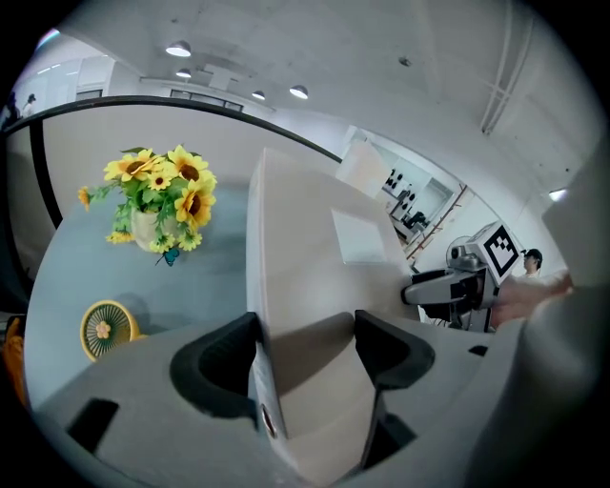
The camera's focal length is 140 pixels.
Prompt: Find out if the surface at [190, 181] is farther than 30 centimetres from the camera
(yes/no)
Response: No.

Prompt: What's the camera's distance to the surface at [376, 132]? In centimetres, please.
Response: The surface at [376, 132] sits about 278.3 centimetres away.

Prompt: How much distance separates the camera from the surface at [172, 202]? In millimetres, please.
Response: Depth: 149 millimetres.

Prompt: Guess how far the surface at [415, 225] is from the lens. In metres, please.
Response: The surface at [415, 225] sits about 5.410 metres away.

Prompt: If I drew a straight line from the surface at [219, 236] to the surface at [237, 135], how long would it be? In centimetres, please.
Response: I'd say 37.0 centimetres.

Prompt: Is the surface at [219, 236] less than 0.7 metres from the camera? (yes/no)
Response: Yes.

